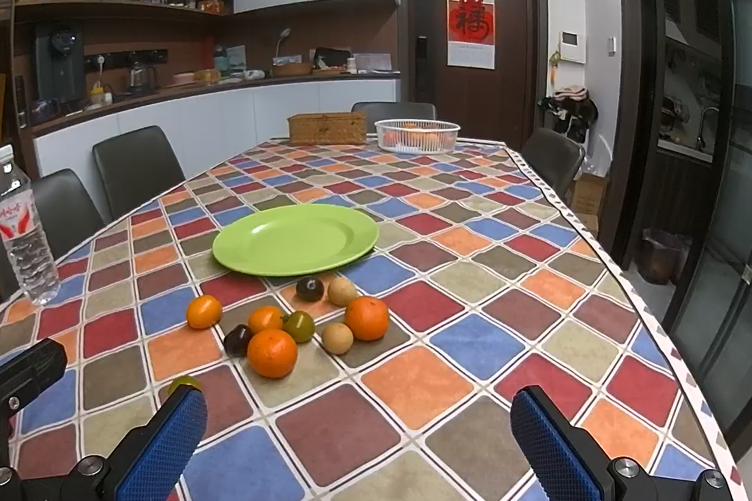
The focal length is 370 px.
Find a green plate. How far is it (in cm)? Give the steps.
Position in the image: (298, 238)
Edges: (212, 251), (378, 229)
Span in pixels = √((378 − 212)² + (251 − 229)²) = 167 px
True span ≈ 21.9 cm
Depth = focal length × true span ÷ span in pixels = 370 × 21.9 ÷ 167 = 48.5 cm
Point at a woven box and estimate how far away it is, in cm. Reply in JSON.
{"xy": [318, 127], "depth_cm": 113.9}
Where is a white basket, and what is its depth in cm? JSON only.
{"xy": [412, 138], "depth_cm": 100.2}
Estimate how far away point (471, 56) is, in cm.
215.3
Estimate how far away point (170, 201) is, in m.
0.720
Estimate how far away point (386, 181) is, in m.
0.757
